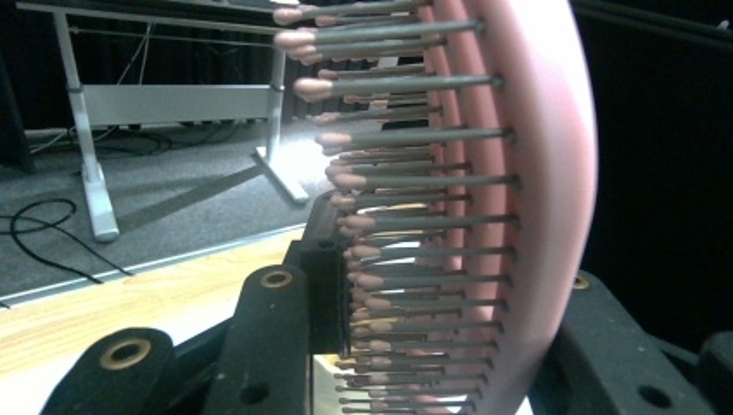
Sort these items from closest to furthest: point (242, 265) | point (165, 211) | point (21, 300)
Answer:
point (242, 265) < point (21, 300) < point (165, 211)

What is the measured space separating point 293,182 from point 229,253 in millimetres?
1272

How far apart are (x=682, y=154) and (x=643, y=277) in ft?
1.022

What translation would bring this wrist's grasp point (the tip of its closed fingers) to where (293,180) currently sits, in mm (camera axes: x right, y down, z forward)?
(-351, -135, 1633)

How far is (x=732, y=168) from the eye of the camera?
2.576ft

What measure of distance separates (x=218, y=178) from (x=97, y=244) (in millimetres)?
575

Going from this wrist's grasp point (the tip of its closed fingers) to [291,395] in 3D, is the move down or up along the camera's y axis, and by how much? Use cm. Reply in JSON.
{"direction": "down", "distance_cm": 1.7}

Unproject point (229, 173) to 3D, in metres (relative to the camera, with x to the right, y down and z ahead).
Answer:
(-0.641, -0.160, 1.750)

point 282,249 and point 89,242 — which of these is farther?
point 89,242

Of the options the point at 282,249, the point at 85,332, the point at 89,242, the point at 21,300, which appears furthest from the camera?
the point at 89,242

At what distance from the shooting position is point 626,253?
0.965 metres

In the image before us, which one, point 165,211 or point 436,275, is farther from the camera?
point 165,211

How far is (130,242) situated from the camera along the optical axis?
1.273 m

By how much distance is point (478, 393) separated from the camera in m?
0.075

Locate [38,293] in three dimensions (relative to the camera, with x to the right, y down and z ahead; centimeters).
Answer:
(-91.7, 23.8, 104.2)

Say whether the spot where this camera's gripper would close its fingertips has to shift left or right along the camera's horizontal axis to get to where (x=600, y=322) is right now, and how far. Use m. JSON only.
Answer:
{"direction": "right", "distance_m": 0.030}

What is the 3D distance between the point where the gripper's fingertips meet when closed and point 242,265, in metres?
0.403

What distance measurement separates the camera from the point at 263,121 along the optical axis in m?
2.257

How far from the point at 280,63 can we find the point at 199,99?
0.373 meters

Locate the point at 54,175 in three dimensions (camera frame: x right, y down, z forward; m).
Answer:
(-1.224, -0.128, 1.460)

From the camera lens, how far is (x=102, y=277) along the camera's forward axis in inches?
44.46

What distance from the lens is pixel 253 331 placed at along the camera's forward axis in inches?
2.40

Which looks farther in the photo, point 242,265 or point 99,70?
point 99,70

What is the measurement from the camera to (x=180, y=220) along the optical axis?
55.89 inches

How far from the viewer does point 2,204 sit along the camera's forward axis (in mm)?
1283

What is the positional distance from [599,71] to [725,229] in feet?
1.495

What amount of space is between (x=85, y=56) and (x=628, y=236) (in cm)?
195.7
